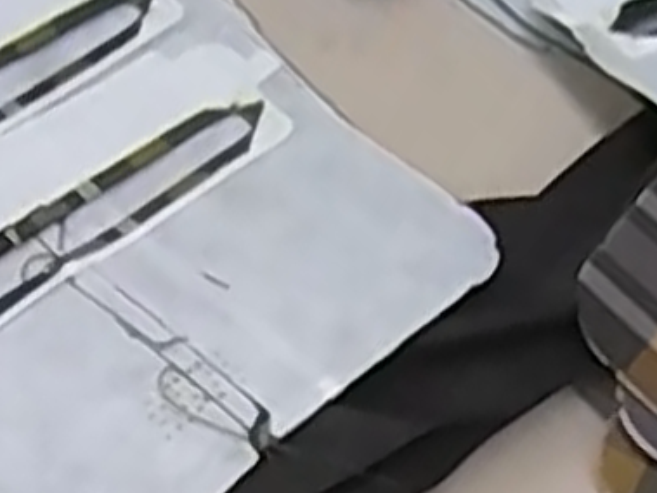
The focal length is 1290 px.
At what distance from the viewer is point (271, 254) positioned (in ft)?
1.145

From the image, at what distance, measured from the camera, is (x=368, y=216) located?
0.356 metres

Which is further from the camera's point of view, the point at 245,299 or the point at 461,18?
the point at 461,18

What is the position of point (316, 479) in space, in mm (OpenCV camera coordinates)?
(-3, 55, 301)

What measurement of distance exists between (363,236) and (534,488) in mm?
81

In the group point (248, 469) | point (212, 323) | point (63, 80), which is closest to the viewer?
point (248, 469)

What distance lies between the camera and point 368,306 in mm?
331

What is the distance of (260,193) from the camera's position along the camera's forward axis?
0.366m

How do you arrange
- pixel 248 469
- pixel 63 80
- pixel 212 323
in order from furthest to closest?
pixel 63 80 → pixel 212 323 → pixel 248 469

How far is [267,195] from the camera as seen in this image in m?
0.365

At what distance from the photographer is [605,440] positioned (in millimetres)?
327

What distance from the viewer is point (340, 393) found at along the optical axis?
1.026 ft

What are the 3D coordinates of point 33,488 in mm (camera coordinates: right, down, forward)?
(-70, 58, 307)

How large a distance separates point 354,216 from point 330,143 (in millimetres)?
33

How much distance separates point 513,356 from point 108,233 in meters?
0.116

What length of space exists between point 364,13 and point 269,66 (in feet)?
0.147

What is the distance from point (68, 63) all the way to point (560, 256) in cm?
15.8

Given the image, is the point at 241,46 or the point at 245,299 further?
the point at 241,46

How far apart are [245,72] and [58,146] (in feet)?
0.197

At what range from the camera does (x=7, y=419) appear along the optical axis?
1.047 ft

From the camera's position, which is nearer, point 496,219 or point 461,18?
point 496,219

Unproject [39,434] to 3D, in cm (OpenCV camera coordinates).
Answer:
(-7.1, 4.6, 31.4)

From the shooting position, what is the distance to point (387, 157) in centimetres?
37.8
